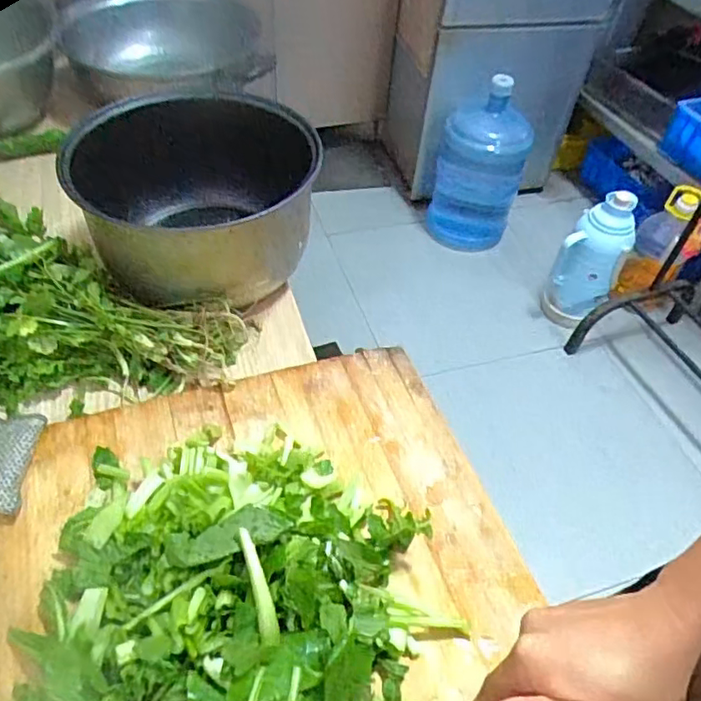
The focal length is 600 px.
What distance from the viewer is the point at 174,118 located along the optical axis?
0.616m

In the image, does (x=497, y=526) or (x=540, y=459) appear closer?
(x=497, y=526)

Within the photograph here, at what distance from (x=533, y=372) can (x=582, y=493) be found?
315 mm

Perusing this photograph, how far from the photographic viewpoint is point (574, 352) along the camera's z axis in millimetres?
1559

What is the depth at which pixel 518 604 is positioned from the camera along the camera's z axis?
407 millimetres

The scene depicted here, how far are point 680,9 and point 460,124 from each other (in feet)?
2.234

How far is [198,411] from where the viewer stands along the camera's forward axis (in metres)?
0.488

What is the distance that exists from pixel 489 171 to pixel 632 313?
21.03 inches

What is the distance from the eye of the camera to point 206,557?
1.184ft

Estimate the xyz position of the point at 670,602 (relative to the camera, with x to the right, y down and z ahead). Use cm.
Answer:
(15.4, 12.1, 28.7)

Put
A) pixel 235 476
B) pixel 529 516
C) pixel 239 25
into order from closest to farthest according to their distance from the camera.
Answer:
1. pixel 235 476
2. pixel 239 25
3. pixel 529 516

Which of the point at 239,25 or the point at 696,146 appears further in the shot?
the point at 696,146

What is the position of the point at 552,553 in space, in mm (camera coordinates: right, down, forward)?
(468, 470, 1382)

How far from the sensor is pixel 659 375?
4.877 ft

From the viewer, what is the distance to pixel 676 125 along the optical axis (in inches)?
63.18

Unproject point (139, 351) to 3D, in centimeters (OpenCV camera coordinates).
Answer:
(-18.3, 0.1, 51.8)

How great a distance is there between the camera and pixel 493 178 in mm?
1667

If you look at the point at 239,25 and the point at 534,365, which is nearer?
the point at 239,25

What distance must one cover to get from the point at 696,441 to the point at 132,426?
4.452ft

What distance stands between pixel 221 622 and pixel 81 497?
163 mm

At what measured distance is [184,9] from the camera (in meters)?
0.895

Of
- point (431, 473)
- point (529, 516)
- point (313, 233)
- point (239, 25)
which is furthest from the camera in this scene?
point (313, 233)

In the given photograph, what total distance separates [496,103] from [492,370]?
2.308 ft
